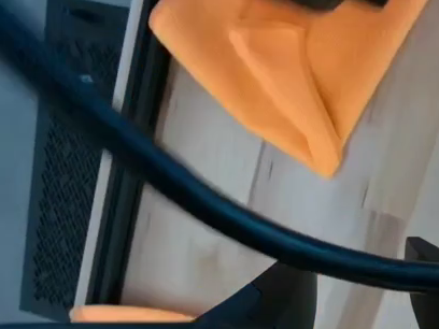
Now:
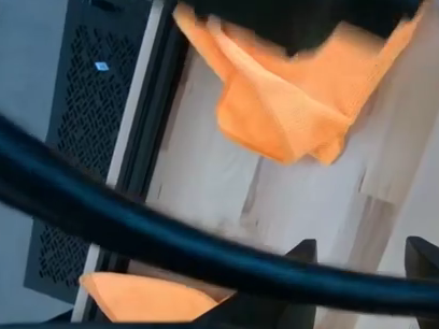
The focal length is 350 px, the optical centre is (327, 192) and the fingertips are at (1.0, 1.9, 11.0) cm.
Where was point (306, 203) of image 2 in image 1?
[306, 222]
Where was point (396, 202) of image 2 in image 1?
[402, 217]
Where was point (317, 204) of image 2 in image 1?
[318, 223]
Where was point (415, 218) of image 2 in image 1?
[424, 232]
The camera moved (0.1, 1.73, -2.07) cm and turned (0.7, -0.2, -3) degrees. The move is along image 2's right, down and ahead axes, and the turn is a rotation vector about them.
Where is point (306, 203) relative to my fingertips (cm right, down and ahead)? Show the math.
Match in image 1: (306, 222)
Lens distortion: small
Corrected for the turn = (306, 222) rotated by (-0.7, 0.2, 3) degrees = (306, 225)
Parallax in y = 225 - 203 = 22 px
Pixels from centre = 225 - 192 = 33 px
Depth = (focal length · move down - pixels from centre · move ahead) / parallax = (350 · 1.73 - 33 · (-2.07)) / 22 = (605.5 - (-68.31)) / 22 = 673.81 / 22 = 30.6 cm
Right of the camera = (x - centre x) · depth / focal length = (306 - 327) · 30.6 / 350 = -1.8 cm
Down from the camera = (y - centre y) · depth / focal length = (203 - 192) · 30.6 / 350 = 1.0 cm
From the fingertips = (right, down, depth) - fingertips = (-1.8, 1.0, 30.6) - (1.0, 1.9, 11.0) = (-2.8, -0.9, 19.6) cm
Between the fingers? no
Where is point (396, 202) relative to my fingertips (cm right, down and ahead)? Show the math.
Match in image 1: (402, 217)
Lens distortion: small
Corrected for the turn = (402, 217) rotated by (-0.7, 0.2, 3) degrees = (402, 225)
Parallax in y = 225 - 202 = 23 px
Pixels from centre = 225 - 192 = 33 px
Depth = (focal length · move down - pixels from centre · move ahead) / parallax = (350 · 1.73 - 33 · (-2.07)) / 23 = (605.5 - (-68.31)) / 23 = 673.81 / 23 = 29.3 cm
Right of the camera = (x - centre x) · depth / focal length = (396 - 327) · 29.3 / 350 = 5.8 cm
Down from the camera = (y - centre y) · depth / focal length = (202 - 192) · 29.3 / 350 = 0.8 cm
From the fingertips = (right, down, depth) - fingertips = (5.8, 0.8, 29.3) - (1.0, 1.9, 11.0) = (4.8, -1.1, 18.3) cm
Between the fingers? no
